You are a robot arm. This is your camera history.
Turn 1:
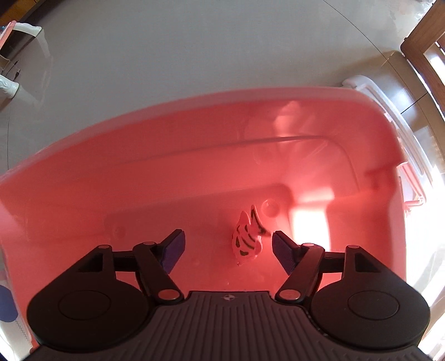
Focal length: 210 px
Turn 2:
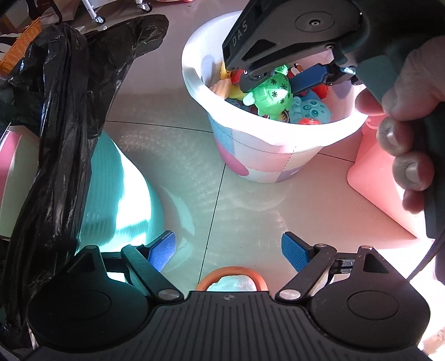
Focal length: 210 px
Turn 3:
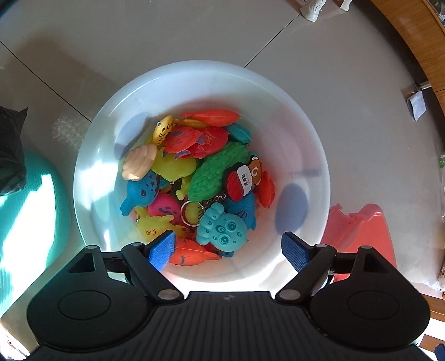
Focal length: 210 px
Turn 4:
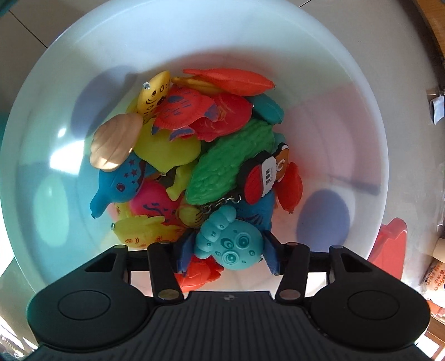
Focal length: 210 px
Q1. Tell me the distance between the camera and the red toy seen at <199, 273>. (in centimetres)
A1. 11.5

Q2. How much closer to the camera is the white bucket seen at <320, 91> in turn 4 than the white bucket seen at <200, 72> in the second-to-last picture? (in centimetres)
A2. 3.6

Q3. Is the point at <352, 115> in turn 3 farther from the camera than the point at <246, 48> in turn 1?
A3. yes

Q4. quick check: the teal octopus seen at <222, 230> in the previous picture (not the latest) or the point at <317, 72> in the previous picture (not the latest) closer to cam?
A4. teal octopus seen at <222, 230> in the previous picture (not the latest)

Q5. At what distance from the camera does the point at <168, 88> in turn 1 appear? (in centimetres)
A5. 25.5

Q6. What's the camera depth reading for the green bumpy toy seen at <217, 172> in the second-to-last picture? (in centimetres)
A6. 17.5

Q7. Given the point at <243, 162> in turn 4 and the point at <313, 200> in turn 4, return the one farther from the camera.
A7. point at <313, 200> in turn 4

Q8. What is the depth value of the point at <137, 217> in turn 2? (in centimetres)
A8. 20.7

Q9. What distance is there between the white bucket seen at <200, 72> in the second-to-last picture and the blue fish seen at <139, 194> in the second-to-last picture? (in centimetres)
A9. 10.8

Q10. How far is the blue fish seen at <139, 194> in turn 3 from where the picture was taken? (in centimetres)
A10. 16.0

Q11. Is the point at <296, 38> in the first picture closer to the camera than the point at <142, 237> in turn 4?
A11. no

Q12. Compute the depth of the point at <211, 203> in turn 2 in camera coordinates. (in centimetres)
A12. 31.0

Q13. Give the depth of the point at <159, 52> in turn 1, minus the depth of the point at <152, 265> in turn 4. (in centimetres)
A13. 18.8

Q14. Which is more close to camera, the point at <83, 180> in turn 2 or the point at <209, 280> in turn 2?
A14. point at <83, 180> in turn 2

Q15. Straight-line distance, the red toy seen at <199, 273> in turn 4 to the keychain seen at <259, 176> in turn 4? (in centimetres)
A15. 6.7

